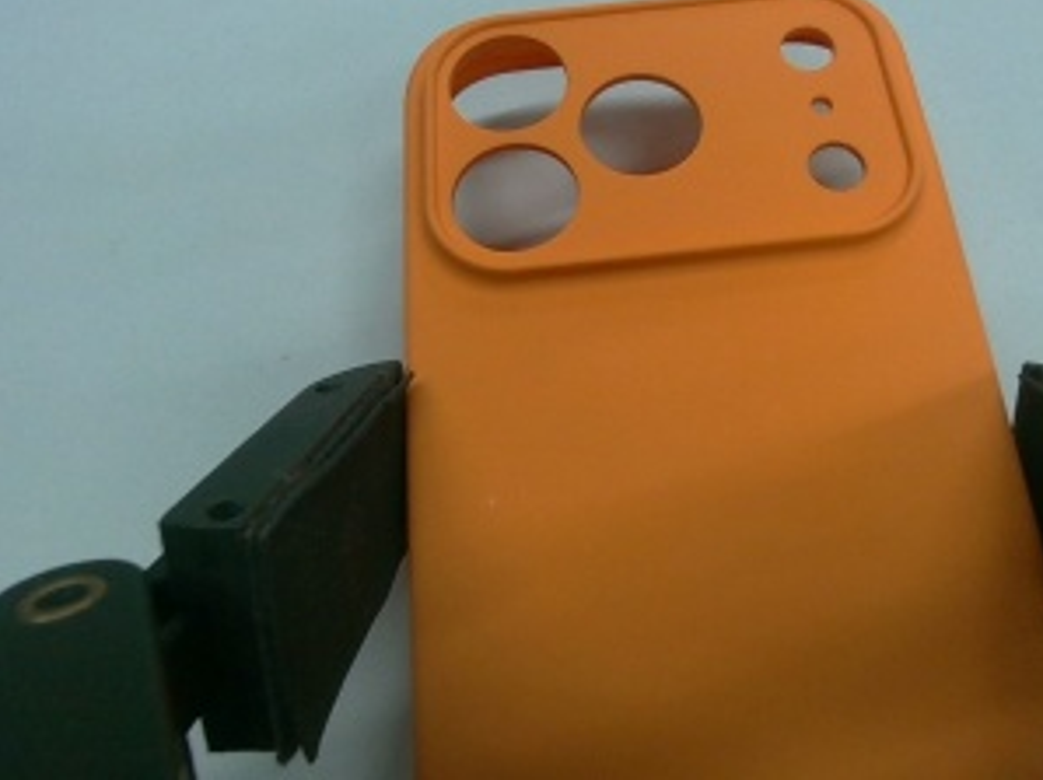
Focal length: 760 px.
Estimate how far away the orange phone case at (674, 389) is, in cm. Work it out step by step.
True span ≈ 6.6 cm
Edge pixels: (411, 396), (995, 381)
Apparent span = sqrt((995 - 411)^2 + (396 - 381)^2) = 584 px
Distance from the camera = focal length * true span / apparent span = 760 * 6.6 / 584 = 8.6 cm
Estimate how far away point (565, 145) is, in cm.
9.3
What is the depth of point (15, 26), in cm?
14.5
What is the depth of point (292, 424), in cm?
7.4
